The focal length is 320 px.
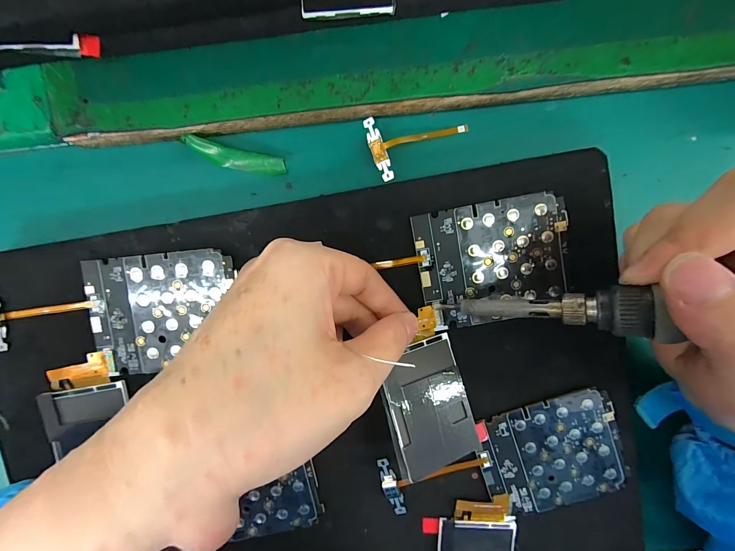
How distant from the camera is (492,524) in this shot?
0.180 meters

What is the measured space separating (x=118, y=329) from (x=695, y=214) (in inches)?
9.90

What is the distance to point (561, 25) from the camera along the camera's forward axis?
0.531ft

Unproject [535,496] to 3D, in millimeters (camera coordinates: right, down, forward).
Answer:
(94, 123, 177)

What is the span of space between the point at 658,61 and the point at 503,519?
25.7 centimetres

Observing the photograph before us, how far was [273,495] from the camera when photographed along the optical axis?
0.582 ft

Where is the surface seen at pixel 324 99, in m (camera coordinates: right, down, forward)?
(-0.022, -0.092, 0.165)

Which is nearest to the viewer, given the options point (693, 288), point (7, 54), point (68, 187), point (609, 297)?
point (693, 288)

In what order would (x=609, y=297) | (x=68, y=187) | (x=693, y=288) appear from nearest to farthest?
(x=693, y=288) < (x=609, y=297) < (x=68, y=187)

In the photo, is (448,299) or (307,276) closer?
(307,276)

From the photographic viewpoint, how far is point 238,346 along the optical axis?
0.100 metres

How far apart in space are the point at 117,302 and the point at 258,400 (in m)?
0.123

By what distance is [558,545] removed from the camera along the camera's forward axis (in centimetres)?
18.5

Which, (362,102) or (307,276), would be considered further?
(362,102)

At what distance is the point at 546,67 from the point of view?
162mm

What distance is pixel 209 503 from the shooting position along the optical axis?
8.8cm

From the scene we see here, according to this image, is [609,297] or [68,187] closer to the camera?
[609,297]

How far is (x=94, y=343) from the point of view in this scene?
16.7cm

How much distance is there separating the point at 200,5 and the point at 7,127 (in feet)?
0.406

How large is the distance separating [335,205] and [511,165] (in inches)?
3.69

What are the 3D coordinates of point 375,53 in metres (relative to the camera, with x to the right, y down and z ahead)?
(0.004, -0.114, 0.163)

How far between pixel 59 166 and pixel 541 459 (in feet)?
1.084

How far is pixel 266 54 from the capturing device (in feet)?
0.540
